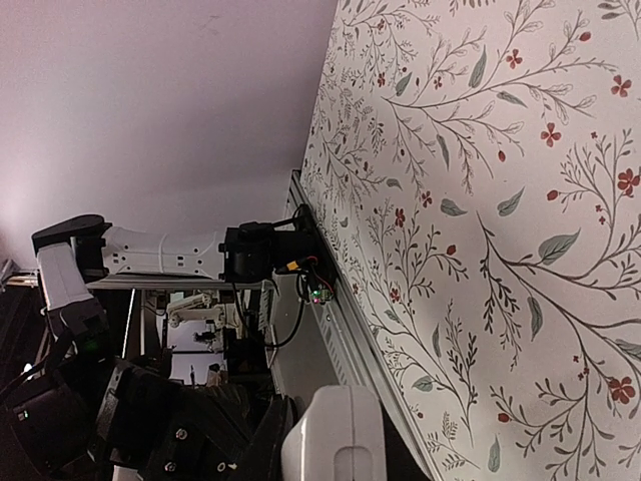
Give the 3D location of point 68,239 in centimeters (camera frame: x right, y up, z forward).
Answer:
(-36.0, -0.2, 39.4)

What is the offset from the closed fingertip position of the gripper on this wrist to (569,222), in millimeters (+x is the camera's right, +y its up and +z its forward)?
(136, 61, 62)

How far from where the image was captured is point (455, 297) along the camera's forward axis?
24.8 cm

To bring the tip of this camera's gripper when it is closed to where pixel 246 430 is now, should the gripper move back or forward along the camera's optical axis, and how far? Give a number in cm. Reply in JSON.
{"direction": "forward", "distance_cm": 7.2}

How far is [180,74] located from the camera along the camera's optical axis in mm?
536

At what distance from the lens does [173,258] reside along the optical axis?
0.467 metres

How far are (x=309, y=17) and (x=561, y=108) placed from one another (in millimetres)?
523

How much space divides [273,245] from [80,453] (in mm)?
389

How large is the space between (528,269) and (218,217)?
66.5 cm

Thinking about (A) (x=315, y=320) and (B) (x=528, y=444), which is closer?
(B) (x=528, y=444)

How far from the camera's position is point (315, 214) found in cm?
57.3

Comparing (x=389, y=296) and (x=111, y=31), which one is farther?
(x=111, y=31)

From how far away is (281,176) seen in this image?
71.9cm

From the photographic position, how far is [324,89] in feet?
1.776

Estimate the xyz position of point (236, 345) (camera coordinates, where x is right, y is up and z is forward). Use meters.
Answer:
(-0.980, -1.220, 3.721)

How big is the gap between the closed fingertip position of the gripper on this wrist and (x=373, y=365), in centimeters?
29.9

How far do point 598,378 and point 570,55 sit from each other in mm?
180

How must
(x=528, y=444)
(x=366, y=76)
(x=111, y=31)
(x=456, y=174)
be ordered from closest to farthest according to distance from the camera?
(x=528, y=444), (x=456, y=174), (x=366, y=76), (x=111, y=31)

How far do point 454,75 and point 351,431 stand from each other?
271mm

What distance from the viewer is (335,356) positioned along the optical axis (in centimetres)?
47.3

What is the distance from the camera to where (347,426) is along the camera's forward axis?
6.1 centimetres

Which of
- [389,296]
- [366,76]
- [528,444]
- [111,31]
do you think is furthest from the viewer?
[111,31]

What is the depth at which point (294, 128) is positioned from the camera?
0.660 meters

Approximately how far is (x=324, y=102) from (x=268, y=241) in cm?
24.7

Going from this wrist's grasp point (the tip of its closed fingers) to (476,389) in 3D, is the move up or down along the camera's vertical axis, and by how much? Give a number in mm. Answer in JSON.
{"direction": "down", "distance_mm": 58}

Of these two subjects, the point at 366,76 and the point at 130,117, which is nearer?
the point at 366,76

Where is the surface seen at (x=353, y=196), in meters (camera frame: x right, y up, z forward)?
(0.039, 0.053, 0.431)
